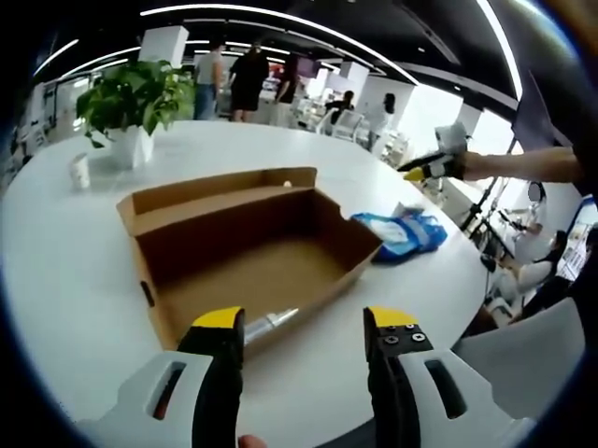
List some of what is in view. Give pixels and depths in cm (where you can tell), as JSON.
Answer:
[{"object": "pale roll", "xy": [271, 323], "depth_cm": 19.7}, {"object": "shoe box", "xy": [248, 257], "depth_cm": 29.0}, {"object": "blue packet", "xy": [402, 233], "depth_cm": 41.6}, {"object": "white round table", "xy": [65, 280]}]

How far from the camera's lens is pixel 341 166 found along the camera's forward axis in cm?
75.4

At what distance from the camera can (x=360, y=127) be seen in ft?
9.799

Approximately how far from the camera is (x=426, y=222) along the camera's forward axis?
18.15 inches

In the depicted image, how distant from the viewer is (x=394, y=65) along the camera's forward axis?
372.4cm

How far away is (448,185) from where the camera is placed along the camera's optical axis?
1.951m

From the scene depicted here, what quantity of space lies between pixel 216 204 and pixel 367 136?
4.013m

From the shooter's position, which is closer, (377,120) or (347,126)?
(347,126)

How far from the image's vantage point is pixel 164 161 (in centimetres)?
44.3

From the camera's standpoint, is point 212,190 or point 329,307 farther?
point 212,190

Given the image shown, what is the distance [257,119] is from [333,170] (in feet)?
8.572

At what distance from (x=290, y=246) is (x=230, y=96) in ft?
9.865

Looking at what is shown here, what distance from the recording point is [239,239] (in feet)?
0.923

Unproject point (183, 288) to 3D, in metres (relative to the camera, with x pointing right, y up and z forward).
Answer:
(-0.160, -0.086, 0.213)

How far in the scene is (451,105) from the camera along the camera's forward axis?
335.6 centimetres

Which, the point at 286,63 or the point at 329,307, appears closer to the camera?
the point at 329,307

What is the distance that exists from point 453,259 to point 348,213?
0.366 meters

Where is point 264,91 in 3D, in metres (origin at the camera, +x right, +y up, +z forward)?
(-0.661, 2.101, 2.620)
